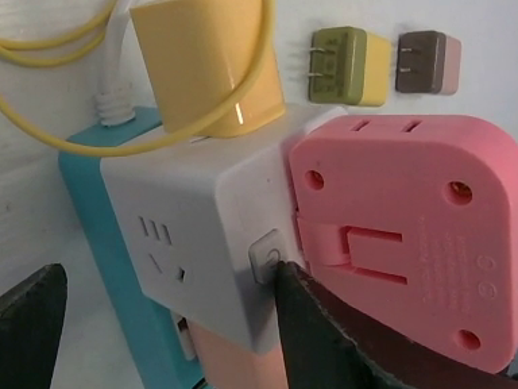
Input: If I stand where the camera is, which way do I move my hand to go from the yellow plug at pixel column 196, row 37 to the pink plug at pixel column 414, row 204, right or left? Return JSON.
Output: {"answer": "right"}
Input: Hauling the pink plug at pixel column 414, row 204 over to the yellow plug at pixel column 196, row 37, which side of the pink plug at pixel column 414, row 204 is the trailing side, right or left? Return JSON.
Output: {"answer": "right"}
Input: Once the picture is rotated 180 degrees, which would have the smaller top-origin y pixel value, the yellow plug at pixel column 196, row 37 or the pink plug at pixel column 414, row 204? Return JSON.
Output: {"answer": "the pink plug"}
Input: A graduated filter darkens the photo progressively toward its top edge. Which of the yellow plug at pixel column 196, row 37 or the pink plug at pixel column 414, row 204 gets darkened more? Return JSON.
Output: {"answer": "the yellow plug"}
